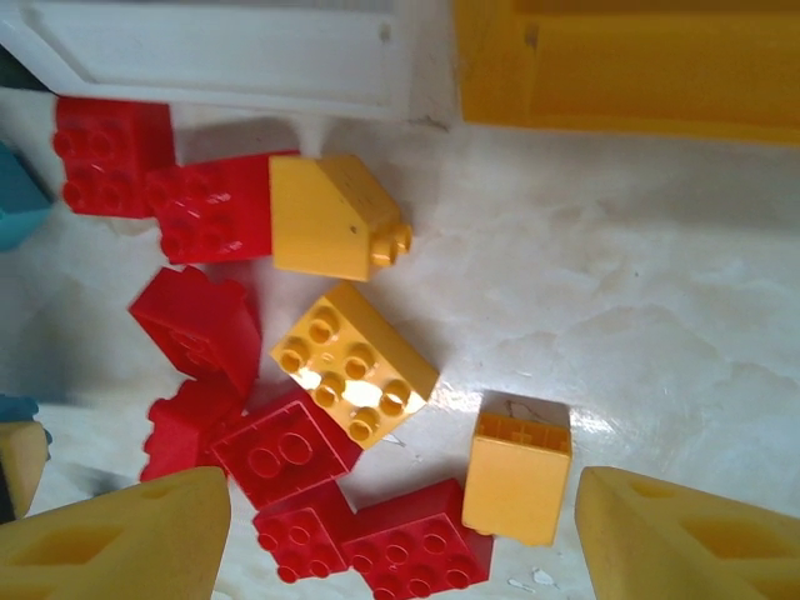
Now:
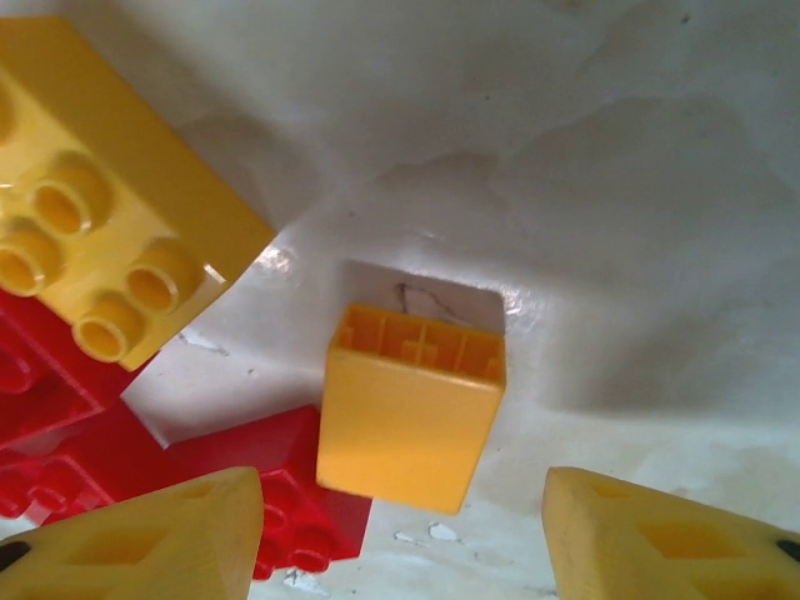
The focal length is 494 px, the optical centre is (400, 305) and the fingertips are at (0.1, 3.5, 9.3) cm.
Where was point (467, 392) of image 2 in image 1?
[550, 458]
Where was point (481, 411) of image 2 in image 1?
[559, 471]
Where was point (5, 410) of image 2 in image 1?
[285, 478]
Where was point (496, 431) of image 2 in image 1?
[569, 491]
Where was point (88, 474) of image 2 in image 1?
[321, 520]
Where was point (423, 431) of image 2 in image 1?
[526, 485]
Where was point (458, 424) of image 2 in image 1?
[546, 479]
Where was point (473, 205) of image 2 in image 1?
[545, 357]
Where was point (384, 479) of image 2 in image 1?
[503, 520]
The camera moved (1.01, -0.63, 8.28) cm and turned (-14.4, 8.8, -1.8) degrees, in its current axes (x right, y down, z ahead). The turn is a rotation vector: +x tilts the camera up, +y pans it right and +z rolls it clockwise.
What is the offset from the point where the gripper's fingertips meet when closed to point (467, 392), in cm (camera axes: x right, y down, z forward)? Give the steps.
Match in image 1: (550, 458)
Lens distortion: small
Corrected for the turn = (550, 458) rotated by (14.4, -8.8, 1.8) degrees = (463, 329)
Shift in y = 329 - 392 = -63 px
Pixels from centre = 329 - 305 = 24 px
Depth = (focal length * move down - pixels from centre * move ahead) / shift = (494 * (-0.63) - 24 * 8.28) / (-63) = (-311.22 - 198.72) / (-63) = -509.94 / (-63) = 8.1 cm
Right of the camera = (x - centre x) * depth / focal length = (467 - 400) * 8.1 / 494 = 1.1 cm
Down from the camera = (y - centre y) * depth / focal length = (392 - 305) * 8.1 / 494 = 1.4 cm
Offset = (right, down, depth) - fingertips = (1.1, 1.4, 8.1) - (0.1, 3.5, 9.3) = (1.0, -2.1, -1.2) cm
Would closing now pinch that exact spot? no
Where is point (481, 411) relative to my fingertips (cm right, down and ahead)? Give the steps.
Match in image 1: (559, 471)
Lens distortion: small
Corrected for the turn = (559, 471) rotated by (14.4, -8.8, 1.8) degrees = (470, 341)
Shift in y = 341 - 411 = -70 px
Pixels from centre = 341 - 305 = 36 px
Depth = (focal length * move down - pixels from centre * move ahead) / shift = (494 * (-0.63) - 36 * 8.28) / (-70) = (-311.22 - 298.08) / (-70) = -609.3 / (-70) = 8.7 cm
Right of the camera = (x - centre x) * depth / focal length = (481 - 400) * 8.7 / 494 = 1.4 cm
Down from the camera = (y - centre y) * depth / focal length = (411 - 305) * 8.7 / 494 = 1.9 cm
Offset = (right, down, depth) - fingertips = (1.4, 1.9, 8.7) - (0.1, 3.5, 9.3) = (1.3, -1.6, -0.6) cm
Would closing now pinch that exact spot? maybe
